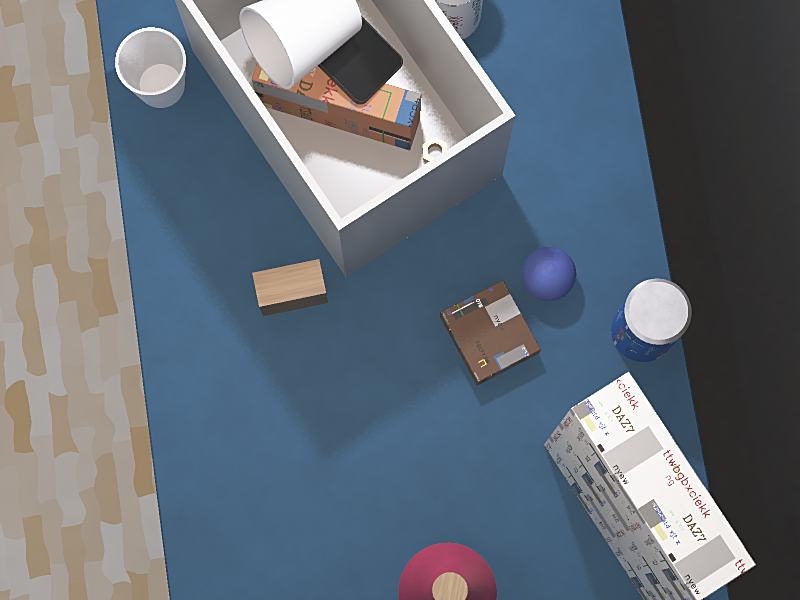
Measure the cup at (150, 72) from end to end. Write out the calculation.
Physical size ~ 8.0 cm
Endpoints: (150, 28), (150, 105)
Size in the image = 105 - 28 = 77 px
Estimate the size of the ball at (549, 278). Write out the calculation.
Physical size ~ 5.5 cm
Endpoints: (549, 247), (549, 300)
Size in the image = 300 - 247 = 53 px
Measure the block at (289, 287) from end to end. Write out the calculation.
Physical size ~ 6.8 cm
Endpoints: (257, 294), (323, 281)
Size in the image = sqrt((323 - 257)**2 + (294 - 281)**2) = 67 px
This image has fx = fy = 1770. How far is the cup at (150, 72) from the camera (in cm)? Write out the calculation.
Depth = focal length * physical size / size in the image = 1770 * 8.0 / 77 = 183.9 cm
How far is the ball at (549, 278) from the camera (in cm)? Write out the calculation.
Depth = focal length * physical size / size in the image = 1770 * 5.5 / 53 = 183.7 cm
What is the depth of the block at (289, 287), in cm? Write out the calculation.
Depth = focal length * physical size / size in the image = 1770 * 6.8 / 67 = 179.6 cm
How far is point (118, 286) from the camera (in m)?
2.509
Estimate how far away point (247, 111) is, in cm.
176.7
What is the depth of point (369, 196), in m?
1.883
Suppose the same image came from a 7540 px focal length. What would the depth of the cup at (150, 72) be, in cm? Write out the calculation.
Depth = focal length * physical size / size in the image = 7540 * 8.0 / 77 = 783.4 cm
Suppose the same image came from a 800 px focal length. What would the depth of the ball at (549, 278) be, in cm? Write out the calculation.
Depth = focal length * physical size / size in the image = 800 * 5.5 / 53 = 83.0 cm
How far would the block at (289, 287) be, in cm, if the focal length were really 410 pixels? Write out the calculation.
Depth = focal length * physical size / size in the image = 410 * 6.8 / 67 = 41.6 cm
